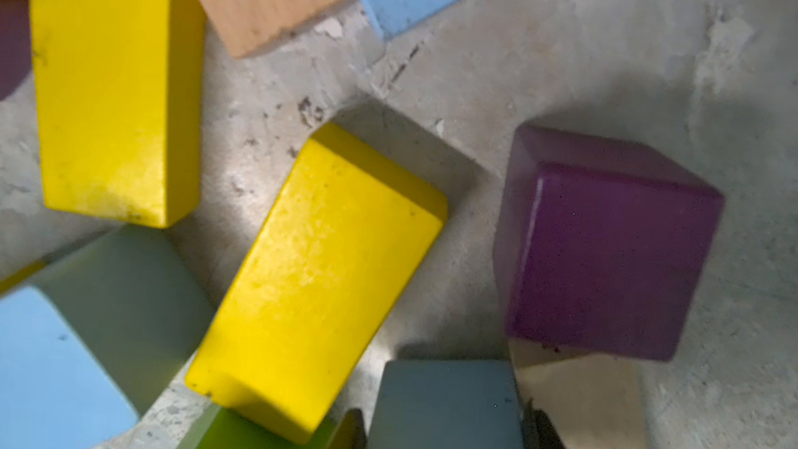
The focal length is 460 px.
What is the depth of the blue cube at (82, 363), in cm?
7.7
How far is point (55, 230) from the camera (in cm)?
10.6
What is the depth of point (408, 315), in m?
0.110
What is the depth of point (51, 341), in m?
0.079
